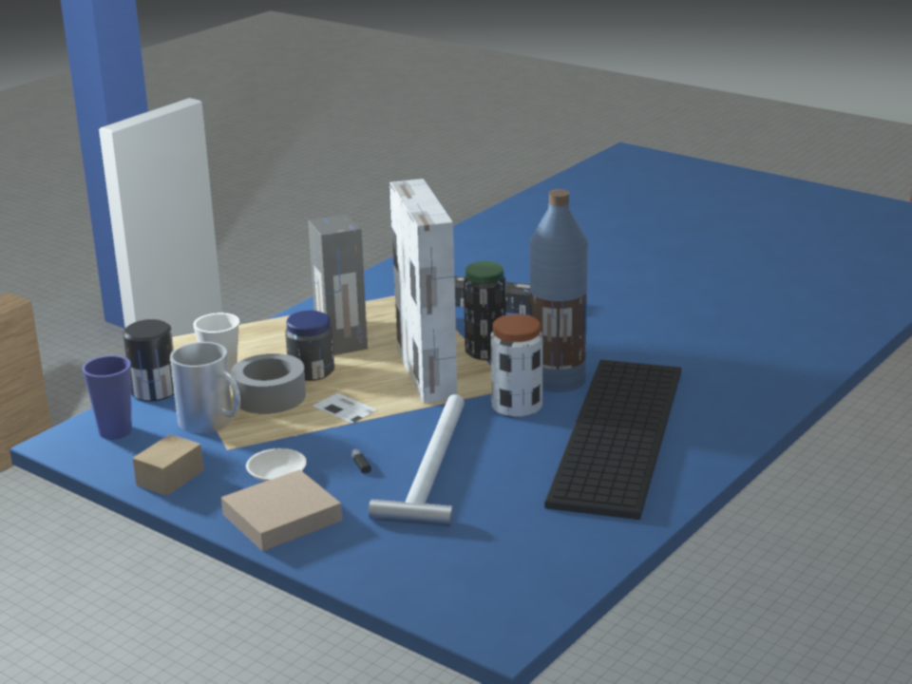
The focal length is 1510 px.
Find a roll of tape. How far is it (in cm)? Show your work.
Location: (270, 383)
Opposite edges: (238, 386), (304, 380)
Apparent size = sqrt((304 - 238)**2 + (386 - 380)**2) = 66 px
Physical size ~ 10.0 cm
Depth = focal length * physical size / apparent size = 1510 * 10.0 / 66 = 228.8 cm
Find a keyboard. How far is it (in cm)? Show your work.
Location: (616, 441)
Opposite edges: (574, 427), (658, 450)
Apparent size = sqrt((658 - 574)**2 + (450 - 427)**2) = 87 px
Physical size ~ 13.0 cm
Depth = focal length * physical size / apparent size = 1510 * 13.0 / 87 = 225.6 cm
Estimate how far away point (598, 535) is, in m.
1.973
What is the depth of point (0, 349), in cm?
385.9
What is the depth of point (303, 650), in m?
3.260
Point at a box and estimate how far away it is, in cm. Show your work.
Location: (281, 509)
Opposite edges: (237, 526), (327, 493)
Apparent size = sqrt((327 - 237)**2 + (526 - 493)**2) = 96 px
Physical size ~ 12.7 cm
Depth = focal length * physical size / apparent size = 1510 * 12.7 / 96 = 199.8 cm
